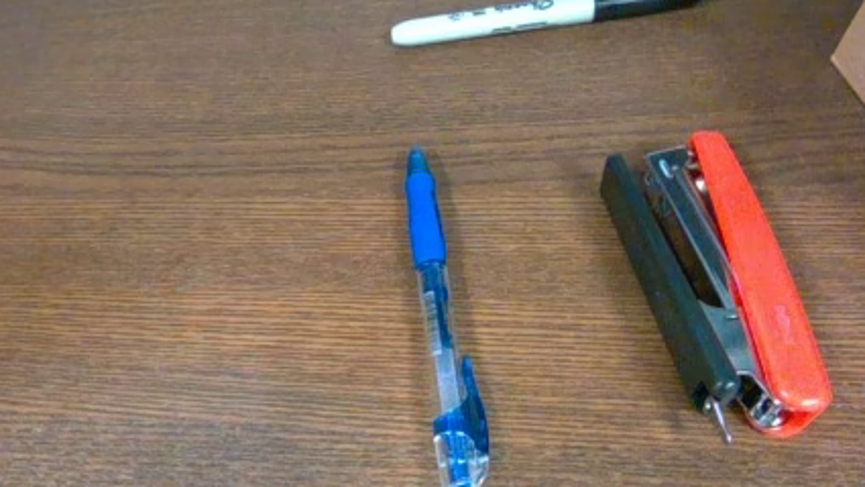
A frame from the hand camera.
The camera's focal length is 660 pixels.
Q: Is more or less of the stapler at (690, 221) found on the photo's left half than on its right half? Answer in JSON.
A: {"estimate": "less"}
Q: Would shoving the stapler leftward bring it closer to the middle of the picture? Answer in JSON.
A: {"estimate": "yes"}
